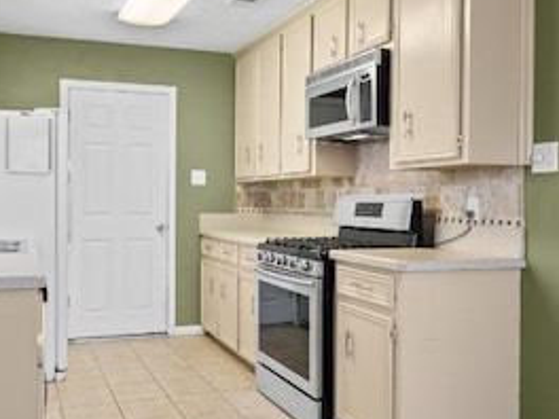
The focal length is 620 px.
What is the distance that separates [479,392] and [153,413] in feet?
5.33

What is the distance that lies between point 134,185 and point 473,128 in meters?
3.00

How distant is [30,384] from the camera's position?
1.88 metres

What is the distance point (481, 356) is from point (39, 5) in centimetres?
334

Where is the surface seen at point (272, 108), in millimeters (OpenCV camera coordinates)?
(-80, -750, 4640)

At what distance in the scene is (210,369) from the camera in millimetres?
4131

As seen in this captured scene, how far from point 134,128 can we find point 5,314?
3.31 m

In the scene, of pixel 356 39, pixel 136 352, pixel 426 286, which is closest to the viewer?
pixel 426 286

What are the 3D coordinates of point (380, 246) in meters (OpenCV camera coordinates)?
(0.52, 0.20, 3.38)

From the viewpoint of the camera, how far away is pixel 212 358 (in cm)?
441

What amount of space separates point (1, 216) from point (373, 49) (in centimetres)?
236

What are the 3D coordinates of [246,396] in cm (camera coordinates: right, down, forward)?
(-21, 110, 360)

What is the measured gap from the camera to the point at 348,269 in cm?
295

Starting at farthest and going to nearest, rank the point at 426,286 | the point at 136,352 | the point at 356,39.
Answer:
the point at 136,352 > the point at 356,39 > the point at 426,286

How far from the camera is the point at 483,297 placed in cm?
279

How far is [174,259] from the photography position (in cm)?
511

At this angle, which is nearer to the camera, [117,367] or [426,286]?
[426,286]

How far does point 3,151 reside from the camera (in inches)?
141

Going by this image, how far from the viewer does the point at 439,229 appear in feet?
11.0

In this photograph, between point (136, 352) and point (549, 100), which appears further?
point (136, 352)

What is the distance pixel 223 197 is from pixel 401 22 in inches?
102

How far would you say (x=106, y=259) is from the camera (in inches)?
192

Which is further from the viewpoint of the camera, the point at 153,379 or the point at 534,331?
the point at 153,379
